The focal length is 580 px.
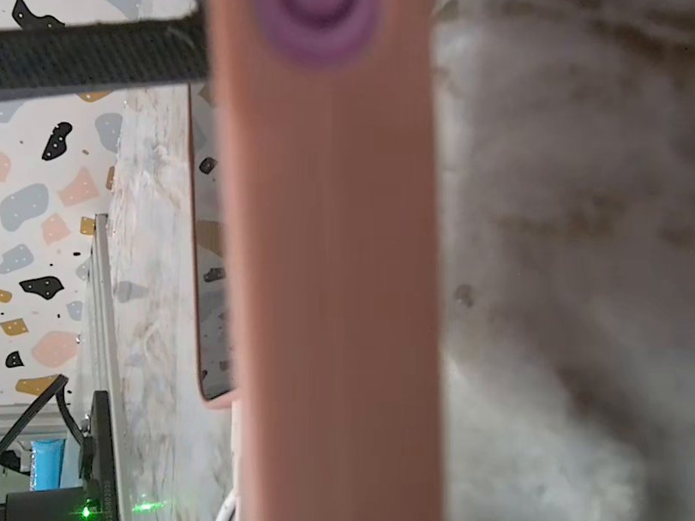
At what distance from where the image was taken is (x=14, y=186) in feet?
1.804

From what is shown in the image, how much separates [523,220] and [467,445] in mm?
35

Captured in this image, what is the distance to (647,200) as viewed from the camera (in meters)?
0.074

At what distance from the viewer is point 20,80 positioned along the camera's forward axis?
92 millimetres

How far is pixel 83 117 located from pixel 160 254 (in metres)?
0.300

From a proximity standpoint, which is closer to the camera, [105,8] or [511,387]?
[511,387]

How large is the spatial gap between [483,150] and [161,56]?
5.6 centimetres

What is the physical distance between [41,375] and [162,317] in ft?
1.629

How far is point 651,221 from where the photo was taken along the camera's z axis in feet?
0.239

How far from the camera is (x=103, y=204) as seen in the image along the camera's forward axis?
0.594 meters

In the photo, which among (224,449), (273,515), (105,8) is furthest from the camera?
(105,8)

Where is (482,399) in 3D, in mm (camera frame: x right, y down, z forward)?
(21, 21, 94)

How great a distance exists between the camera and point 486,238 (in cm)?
9.7

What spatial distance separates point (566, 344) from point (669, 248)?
1.8 cm

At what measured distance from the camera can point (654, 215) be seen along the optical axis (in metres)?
0.073

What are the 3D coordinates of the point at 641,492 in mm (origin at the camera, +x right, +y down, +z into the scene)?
(35, 26, 71)

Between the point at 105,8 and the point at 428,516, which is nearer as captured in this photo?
the point at 428,516

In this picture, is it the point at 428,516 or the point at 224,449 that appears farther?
the point at 224,449

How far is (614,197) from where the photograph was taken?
0.253ft

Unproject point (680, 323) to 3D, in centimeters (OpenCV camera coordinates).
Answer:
(3.8, 0.7, 6.9)

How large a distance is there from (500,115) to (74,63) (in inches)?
2.77

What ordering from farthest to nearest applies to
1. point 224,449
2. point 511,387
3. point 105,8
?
point 105,8 > point 224,449 > point 511,387

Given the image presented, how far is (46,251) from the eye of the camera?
59.9cm
